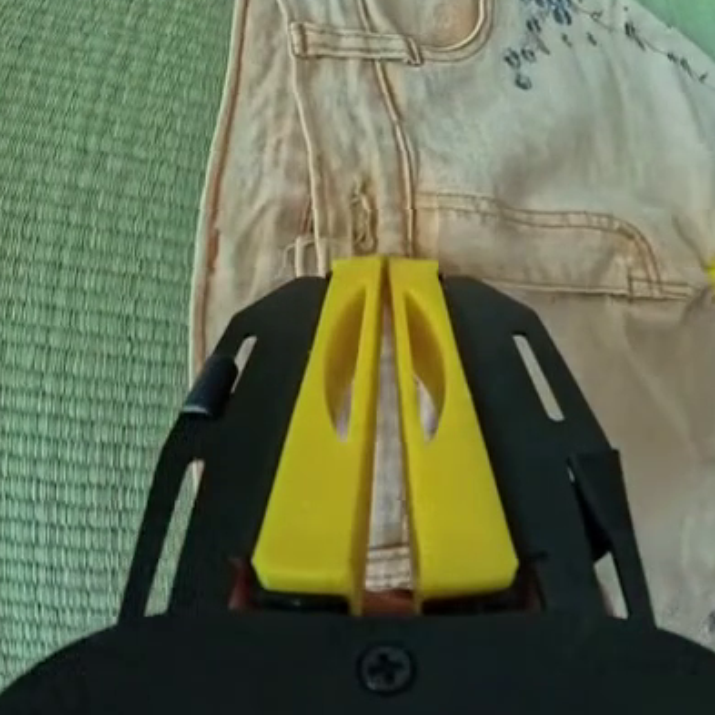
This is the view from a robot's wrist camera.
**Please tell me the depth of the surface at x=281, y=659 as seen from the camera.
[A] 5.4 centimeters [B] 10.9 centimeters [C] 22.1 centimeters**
[A] 5.4 centimeters

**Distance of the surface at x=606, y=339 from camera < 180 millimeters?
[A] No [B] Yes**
[A] No

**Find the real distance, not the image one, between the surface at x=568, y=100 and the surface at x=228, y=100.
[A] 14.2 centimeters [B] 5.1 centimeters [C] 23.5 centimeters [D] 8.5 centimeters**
[C] 23.5 centimeters

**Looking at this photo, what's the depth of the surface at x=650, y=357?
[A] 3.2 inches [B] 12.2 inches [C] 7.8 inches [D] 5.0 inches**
[B] 12.2 inches

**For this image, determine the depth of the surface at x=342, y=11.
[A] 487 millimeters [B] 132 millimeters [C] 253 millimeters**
[C] 253 millimeters

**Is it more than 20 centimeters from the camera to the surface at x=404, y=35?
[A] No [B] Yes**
[B] Yes

